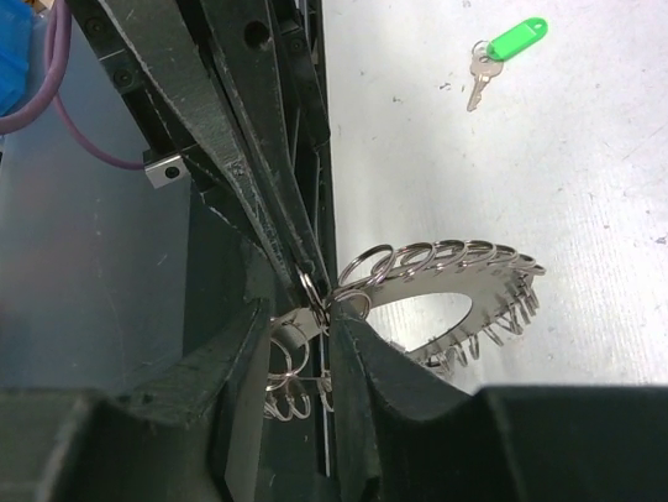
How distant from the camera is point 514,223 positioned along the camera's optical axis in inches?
13.92

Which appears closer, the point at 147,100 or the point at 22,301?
the point at 147,100

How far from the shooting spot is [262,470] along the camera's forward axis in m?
0.37

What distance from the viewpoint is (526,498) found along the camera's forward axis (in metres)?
0.03

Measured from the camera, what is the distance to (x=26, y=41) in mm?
742

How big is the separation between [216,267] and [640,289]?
0.33 metres

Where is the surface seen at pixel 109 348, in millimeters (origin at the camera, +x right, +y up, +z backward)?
(-229, -98, -481)

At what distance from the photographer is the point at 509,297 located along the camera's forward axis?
0.620 ft

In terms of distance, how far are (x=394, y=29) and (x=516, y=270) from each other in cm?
34.9

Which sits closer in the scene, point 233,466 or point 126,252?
point 233,466

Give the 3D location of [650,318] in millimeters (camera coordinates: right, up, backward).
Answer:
(191, -41, -302)

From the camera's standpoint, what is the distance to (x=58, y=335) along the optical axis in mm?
520

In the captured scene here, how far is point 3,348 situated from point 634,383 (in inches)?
24.74

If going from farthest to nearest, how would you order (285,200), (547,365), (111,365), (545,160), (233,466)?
(111,365) > (545,160) > (547,365) > (285,200) > (233,466)

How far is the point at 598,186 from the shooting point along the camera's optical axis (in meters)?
0.34

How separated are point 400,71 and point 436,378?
1.303 ft

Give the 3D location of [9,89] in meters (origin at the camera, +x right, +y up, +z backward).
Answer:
(-0.469, 0.233, -0.671)

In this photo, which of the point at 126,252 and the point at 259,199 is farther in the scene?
the point at 126,252

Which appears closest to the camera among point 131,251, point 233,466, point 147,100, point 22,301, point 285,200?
point 233,466

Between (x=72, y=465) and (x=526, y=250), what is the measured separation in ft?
1.14

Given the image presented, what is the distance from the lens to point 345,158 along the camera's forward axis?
432mm

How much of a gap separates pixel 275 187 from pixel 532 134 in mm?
287

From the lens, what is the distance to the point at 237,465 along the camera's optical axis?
82mm
